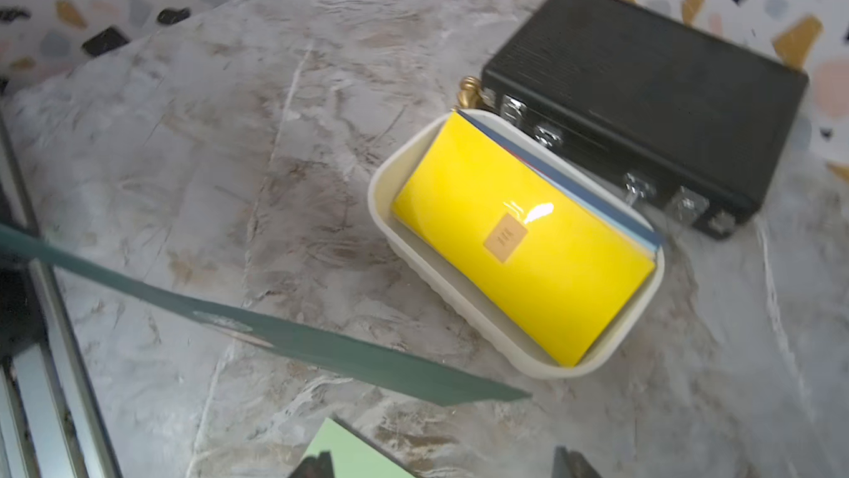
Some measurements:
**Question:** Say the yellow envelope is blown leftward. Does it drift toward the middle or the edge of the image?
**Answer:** the middle

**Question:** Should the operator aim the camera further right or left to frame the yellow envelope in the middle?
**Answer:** right

